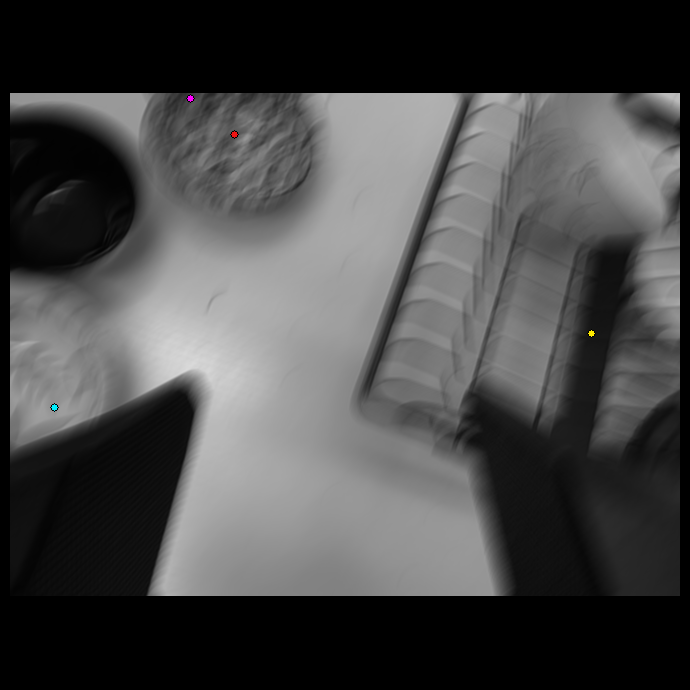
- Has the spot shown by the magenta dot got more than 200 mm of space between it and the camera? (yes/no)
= yes
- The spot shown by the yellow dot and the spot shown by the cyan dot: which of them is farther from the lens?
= spot shown by the yellow dot
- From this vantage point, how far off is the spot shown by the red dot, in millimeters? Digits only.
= 399
